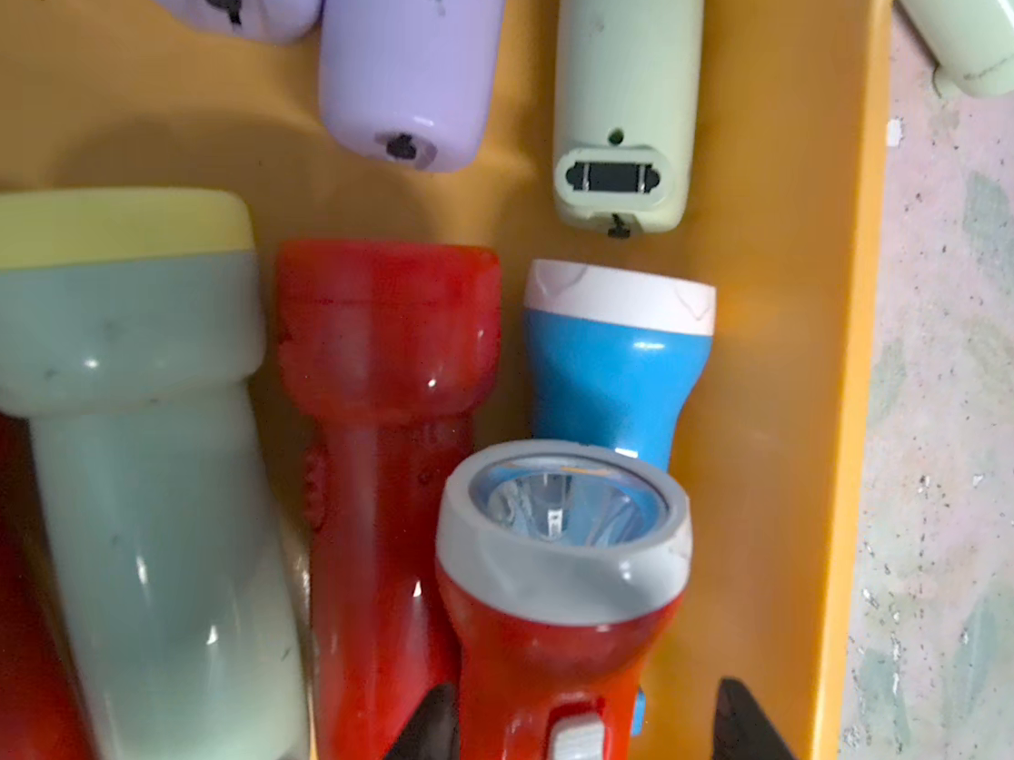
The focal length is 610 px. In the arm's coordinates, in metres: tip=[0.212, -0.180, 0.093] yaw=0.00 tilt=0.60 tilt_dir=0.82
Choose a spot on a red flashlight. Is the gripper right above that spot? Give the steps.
Red flashlight: at (563, 611)
Where the gripper would land: (579, 682)
Error right in the image ≈ -0.004 m
Error up in the image ≈ 0.012 m
Image right, in the arm's axes = (cos(yaw), sin(yaw)) = (cos(0.00), sin(0.00)) = (1.000, 0.000)
Image up, in the arm's axes = (-sin(yaw), cos(yaw)) = (0.000, 1.000)
Move = error right × image right + error up × image up = -0.004 × (1.000, 0.000) + 0.012 × (0.000, 1.000) = (-0.004, 0.012) m
Goal = tip + move = (0.212, -0.180) + (-0.004, 0.012) = (0.208, -0.168) m
Distance to move = √((-0.004)² + 0.012²) = 0.013 m
Lined up (within 0.02 m)? 0.013 < 0.02, so yes
